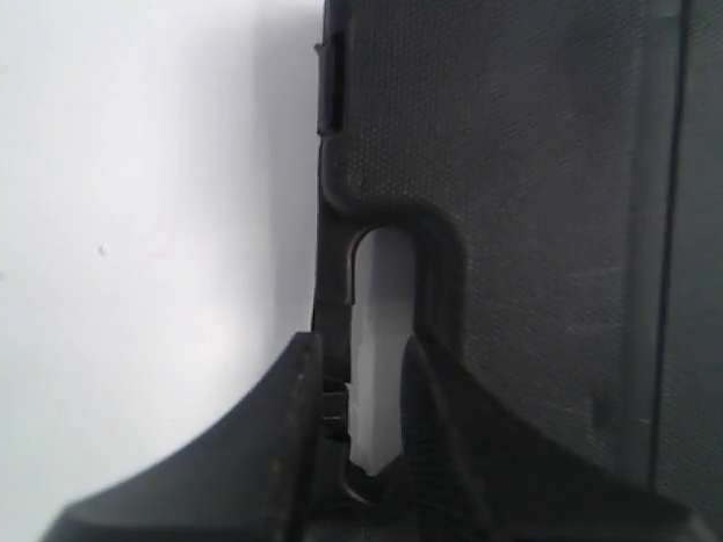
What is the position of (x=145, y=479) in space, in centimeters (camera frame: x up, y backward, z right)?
(-2.3, -6.4, -2.4)

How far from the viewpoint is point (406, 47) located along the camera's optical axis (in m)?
0.179

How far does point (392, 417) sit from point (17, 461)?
0.529 ft

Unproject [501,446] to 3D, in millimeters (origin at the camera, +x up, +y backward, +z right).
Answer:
(-22, -75, 18)

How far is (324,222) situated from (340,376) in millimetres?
58

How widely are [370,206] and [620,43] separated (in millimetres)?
95

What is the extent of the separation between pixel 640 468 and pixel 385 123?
14.2 centimetres

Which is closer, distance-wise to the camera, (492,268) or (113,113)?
(492,268)

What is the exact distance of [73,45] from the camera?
0.232 m

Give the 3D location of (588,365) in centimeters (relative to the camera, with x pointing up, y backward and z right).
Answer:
(-3.1, -19.2, 7.5)

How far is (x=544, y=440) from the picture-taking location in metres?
0.076

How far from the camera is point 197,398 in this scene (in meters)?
0.249

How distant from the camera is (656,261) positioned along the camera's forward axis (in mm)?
190

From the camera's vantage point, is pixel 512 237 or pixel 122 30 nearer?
pixel 512 237

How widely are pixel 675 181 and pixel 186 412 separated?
20.9 centimetres

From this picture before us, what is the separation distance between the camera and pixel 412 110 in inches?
7.14

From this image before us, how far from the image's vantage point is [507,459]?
0.071 m

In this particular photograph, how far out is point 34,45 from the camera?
0.232 metres

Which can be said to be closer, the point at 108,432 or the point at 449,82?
the point at 449,82

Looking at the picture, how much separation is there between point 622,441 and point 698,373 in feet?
0.111

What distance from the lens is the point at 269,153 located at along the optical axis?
9.42 inches
